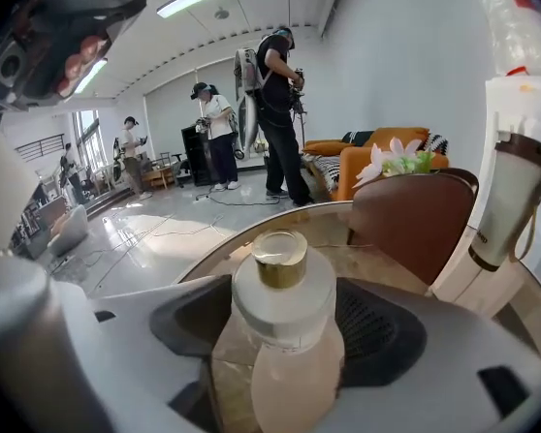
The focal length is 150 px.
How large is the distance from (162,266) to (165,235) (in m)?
0.44

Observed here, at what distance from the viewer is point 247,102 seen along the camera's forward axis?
3.003 ft

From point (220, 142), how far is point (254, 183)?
0.78 m

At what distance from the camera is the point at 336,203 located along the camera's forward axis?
31.4 centimetres

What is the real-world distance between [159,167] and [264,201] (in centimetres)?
326.3

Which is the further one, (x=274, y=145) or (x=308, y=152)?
(x=308, y=152)

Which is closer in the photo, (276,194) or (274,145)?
(274,145)

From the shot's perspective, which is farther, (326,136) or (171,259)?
(326,136)

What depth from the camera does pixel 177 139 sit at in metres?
3.00

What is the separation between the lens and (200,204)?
1.74m

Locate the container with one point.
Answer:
(283, 298)

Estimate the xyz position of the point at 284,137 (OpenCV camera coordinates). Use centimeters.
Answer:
(10.1, -61.7, 103.2)

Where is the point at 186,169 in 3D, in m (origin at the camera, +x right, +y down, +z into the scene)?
(-1.709, -0.933, 2.676)

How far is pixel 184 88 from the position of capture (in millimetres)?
2433

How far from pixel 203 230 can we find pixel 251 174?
183.4 cm

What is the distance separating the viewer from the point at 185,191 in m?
2.42

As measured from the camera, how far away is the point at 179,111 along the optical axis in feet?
8.88

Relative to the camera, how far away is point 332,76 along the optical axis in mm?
1915
